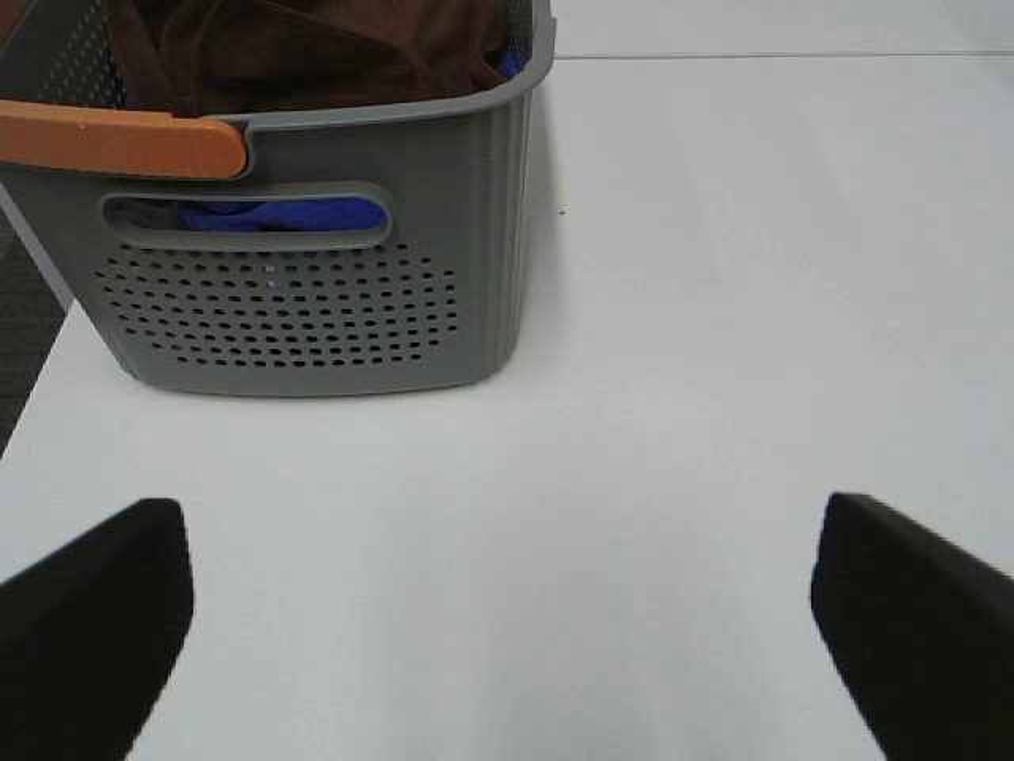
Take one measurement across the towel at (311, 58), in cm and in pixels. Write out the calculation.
True size ≈ 24.0 cm
Edges: (114, 58), (498, 58)
Size in pixels = 498 − 114 = 384 px
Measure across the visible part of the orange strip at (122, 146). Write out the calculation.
True size ≈ 2.5 cm
Edges: (120, 175), (126, 110)
Size in pixels = √((126 − 120)² + (175 − 110)²) = 65 px
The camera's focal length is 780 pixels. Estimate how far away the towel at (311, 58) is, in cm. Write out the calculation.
Depth = focal length × true size ÷ size in pixels = 780 × 24.0 ÷ 384 = 48.8 cm
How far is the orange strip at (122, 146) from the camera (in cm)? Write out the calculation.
Depth = focal length × true size ÷ size in pixels = 780 × 2.5 ÷ 65 = 30.0 cm
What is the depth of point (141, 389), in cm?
45.4
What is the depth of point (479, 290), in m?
0.391
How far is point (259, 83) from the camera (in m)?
0.459
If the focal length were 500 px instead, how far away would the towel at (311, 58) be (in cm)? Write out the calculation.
Depth = focal length × true size ÷ size in pixels = 500 × 24.0 ÷ 384 = 31.2 cm
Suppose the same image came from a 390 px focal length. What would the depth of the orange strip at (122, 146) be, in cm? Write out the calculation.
Depth = focal length × true size ÷ size in pixels = 390 × 2.5 ÷ 65 = 15.0 cm
